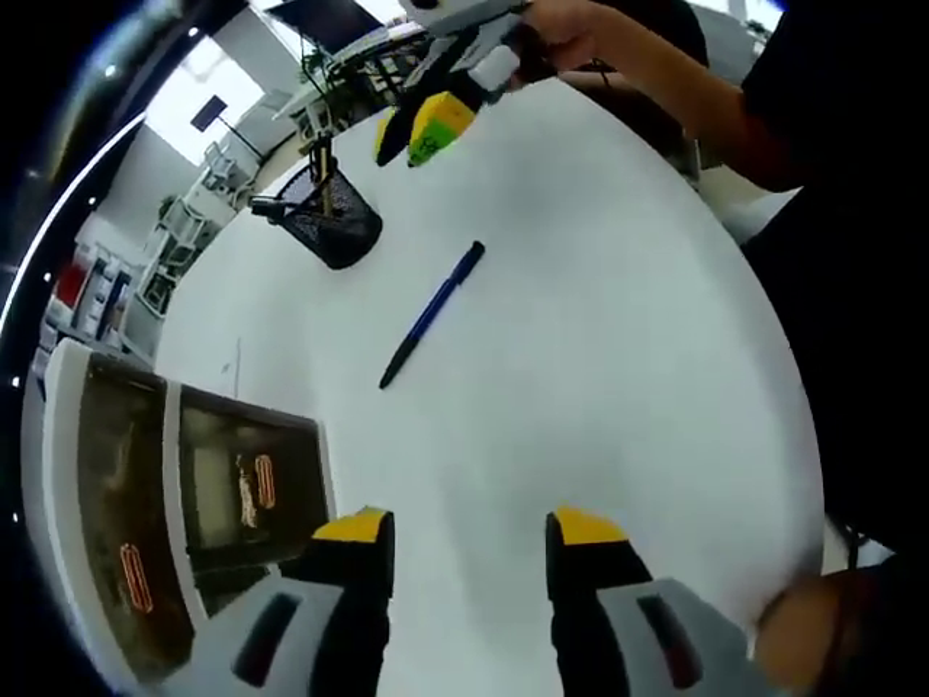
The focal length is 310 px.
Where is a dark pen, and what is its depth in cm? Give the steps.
Position in the image: (475, 253)
Opposite edges: (379, 384), (481, 243)
Size in the image = √((481 − 379)² + (384 − 243)²) = 174 px
True size ≈ 15.3 cm
Depth = focal length × true size ÷ size in the image = 310 × 15.3 ÷ 174 = 27.3 cm
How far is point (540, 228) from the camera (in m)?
0.251
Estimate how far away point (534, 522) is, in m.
0.189
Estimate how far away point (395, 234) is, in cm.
30.6
